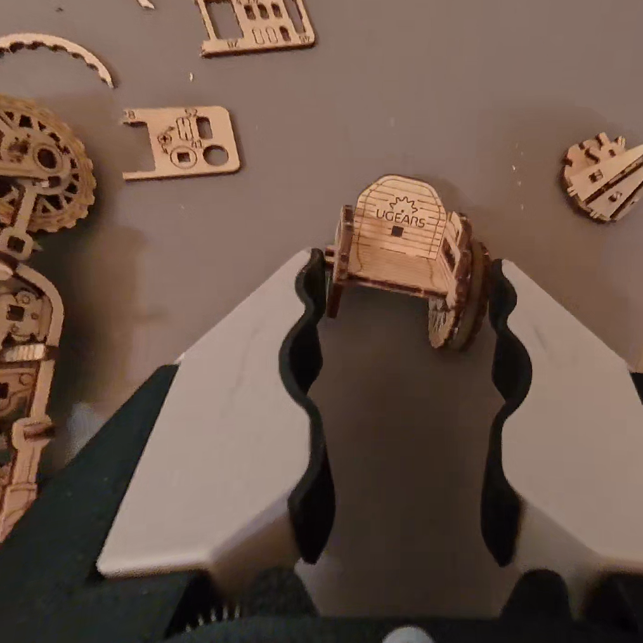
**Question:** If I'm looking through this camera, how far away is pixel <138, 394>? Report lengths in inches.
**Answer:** 3.8 in.

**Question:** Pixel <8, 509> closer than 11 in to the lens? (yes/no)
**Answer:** Yes.

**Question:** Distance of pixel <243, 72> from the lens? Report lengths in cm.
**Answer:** 17.4 cm.

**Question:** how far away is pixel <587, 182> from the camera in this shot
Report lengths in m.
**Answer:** 0.170 m.

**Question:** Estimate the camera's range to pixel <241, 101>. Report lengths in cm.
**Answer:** 17.1 cm.

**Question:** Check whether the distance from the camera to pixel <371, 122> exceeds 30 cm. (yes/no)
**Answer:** No.

